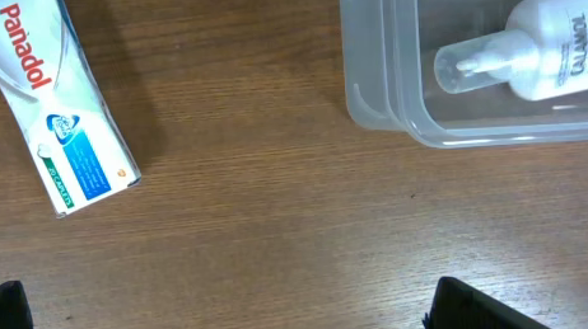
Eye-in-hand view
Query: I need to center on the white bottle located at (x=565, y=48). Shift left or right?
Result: Right, I think.
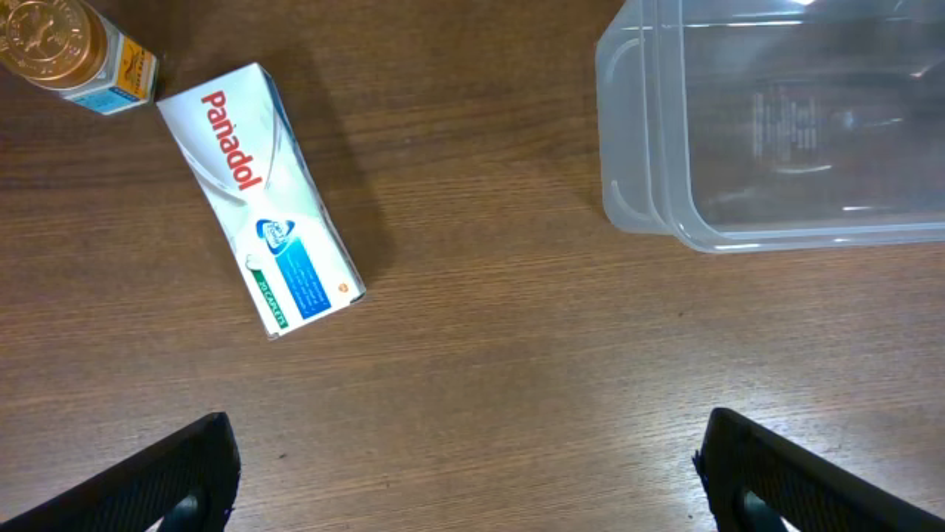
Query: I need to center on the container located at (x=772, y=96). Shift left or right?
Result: Right, I think.
